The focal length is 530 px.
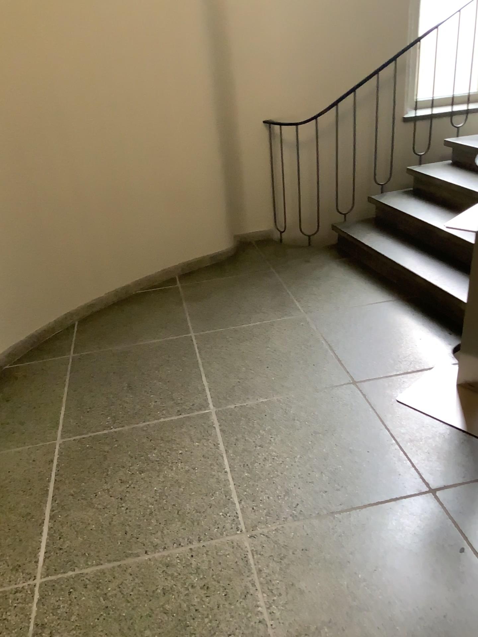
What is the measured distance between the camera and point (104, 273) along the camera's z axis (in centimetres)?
343

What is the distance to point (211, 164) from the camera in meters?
3.71

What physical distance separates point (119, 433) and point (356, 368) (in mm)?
1154

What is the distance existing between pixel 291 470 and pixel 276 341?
0.97 metres

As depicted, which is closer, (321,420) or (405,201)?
(321,420)

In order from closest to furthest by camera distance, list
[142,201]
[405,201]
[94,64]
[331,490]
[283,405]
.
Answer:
[331,490] < [283,405] < [94,64] < [142,201] < [405,201]

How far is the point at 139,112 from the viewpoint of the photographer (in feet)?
10.8

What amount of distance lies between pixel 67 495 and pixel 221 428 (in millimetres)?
666

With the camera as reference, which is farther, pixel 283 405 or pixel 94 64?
pixel 94 64

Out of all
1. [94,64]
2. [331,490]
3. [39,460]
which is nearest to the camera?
[331,490]

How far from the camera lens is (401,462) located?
199 cm

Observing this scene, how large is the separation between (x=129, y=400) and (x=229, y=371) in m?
0.51

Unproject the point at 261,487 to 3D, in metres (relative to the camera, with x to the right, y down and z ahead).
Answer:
(0.09, 0.65, 1.95)

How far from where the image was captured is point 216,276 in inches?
148

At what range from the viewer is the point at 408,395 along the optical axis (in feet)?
7.68

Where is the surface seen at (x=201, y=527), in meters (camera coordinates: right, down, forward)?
(-0.12, 0.74, 1.81)

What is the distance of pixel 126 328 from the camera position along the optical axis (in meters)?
3.15

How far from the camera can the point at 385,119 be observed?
13.8ft

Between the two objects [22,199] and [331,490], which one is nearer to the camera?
[331,490]

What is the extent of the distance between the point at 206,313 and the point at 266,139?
159cm

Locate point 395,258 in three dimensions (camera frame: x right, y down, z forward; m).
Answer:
(0.99, -0.33, 3.32)

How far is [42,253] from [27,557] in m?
1.75

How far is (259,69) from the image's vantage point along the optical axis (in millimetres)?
3787
